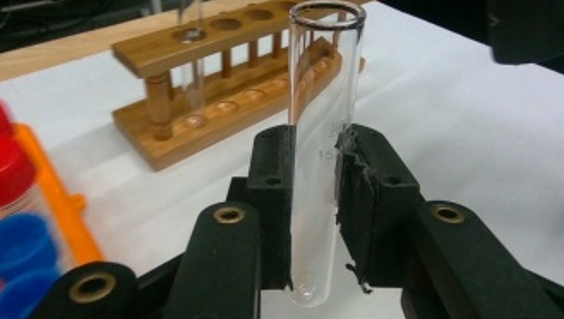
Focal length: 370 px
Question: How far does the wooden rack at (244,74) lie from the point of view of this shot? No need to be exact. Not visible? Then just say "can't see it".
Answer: Approx. 34 cm.

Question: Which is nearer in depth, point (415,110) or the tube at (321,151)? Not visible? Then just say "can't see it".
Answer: The tube at (321,151).

